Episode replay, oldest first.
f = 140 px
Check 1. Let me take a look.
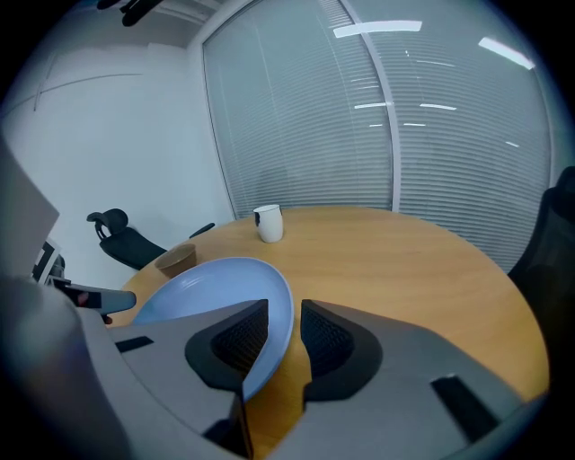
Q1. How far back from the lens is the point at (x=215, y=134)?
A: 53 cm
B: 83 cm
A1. B

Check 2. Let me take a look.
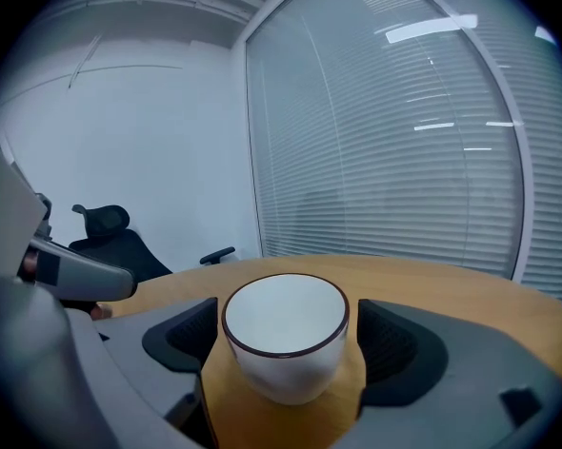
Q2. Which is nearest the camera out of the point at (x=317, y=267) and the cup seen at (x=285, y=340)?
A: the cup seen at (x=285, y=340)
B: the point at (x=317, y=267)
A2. A

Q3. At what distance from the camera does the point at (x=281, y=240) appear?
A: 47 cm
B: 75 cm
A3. B

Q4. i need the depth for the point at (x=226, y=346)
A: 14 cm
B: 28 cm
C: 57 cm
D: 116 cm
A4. A

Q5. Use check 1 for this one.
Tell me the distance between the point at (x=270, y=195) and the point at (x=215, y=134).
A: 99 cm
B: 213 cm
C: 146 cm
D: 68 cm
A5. D

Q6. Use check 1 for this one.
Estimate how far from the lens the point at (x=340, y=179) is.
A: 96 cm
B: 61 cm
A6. B

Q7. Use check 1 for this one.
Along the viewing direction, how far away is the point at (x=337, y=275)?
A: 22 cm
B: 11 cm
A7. A

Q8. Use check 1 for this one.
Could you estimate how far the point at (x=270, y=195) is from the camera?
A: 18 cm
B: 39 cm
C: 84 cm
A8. C

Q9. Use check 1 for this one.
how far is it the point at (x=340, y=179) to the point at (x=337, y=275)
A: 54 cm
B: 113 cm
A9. A

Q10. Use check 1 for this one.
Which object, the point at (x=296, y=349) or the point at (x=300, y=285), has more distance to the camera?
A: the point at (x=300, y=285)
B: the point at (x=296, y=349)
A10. A

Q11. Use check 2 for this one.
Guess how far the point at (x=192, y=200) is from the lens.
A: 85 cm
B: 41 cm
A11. A

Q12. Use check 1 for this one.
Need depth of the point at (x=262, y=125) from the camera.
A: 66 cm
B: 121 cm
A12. A

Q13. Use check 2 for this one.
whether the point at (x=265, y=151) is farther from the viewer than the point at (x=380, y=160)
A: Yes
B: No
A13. A

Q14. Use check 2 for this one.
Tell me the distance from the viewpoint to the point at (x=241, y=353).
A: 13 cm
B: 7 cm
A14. B

